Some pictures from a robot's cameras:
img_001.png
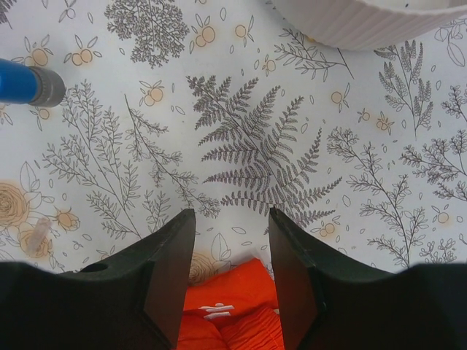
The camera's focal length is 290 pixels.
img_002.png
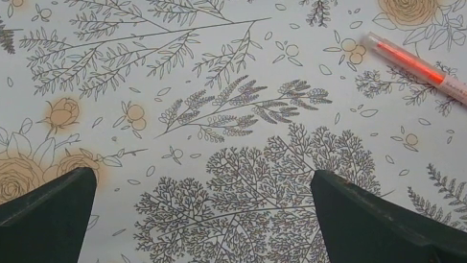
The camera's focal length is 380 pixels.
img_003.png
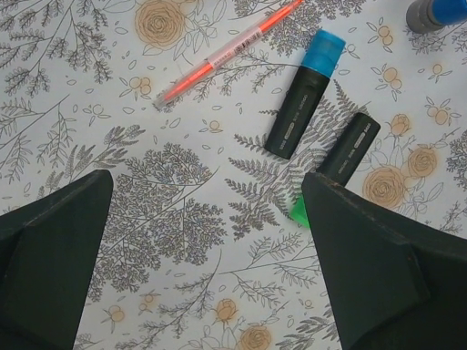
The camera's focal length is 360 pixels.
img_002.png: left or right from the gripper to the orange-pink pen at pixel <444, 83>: right
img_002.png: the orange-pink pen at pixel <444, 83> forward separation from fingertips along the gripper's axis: 90mm
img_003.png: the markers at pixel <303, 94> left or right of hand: right
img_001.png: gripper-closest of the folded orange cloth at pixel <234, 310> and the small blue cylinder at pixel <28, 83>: the folded orange cloth
